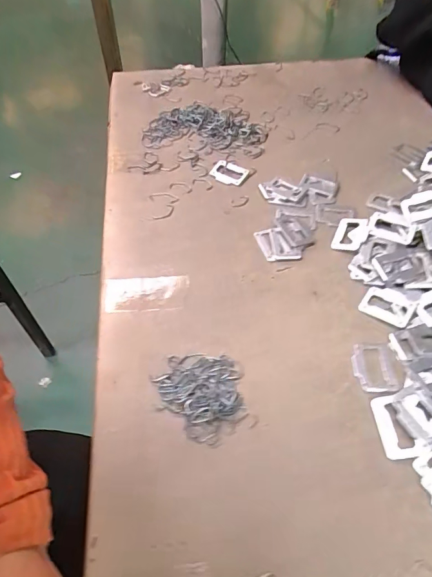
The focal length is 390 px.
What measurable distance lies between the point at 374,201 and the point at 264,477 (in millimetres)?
393

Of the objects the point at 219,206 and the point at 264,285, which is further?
the point at 219,206

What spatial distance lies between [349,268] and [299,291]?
0.234 feet

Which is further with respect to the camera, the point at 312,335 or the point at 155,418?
the point at 312,335

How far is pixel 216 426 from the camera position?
0.343m

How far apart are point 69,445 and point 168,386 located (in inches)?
6.94

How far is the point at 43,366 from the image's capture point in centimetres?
125.1

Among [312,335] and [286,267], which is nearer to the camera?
[312,335]

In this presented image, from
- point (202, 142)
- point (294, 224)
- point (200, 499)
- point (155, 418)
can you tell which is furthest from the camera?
point (202, 142)

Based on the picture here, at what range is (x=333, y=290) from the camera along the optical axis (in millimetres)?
439

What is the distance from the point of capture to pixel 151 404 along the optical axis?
1.169 feet

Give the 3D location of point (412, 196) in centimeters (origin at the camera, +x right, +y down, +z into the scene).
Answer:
(25.2, -11.7, 49.9)

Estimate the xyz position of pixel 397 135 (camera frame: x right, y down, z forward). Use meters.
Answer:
(0.325, -0.273, 0.699)

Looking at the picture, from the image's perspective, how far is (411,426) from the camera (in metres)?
0.333

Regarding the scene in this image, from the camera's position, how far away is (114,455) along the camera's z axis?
32.8 centimetres

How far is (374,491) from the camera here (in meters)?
0.314

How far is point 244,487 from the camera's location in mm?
316

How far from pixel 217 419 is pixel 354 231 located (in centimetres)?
28.9

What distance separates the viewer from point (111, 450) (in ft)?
1.085

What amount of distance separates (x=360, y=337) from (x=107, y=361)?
255 mm

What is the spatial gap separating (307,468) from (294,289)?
0.614 feet

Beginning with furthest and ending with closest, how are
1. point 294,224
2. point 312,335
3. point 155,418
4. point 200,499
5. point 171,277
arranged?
1. point 294,224
2. point 171,277
3. point 312,335
4. point 155,418
5. point 200,499

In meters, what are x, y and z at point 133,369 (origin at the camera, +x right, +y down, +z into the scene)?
(-0.079, 0.077, 0.374)
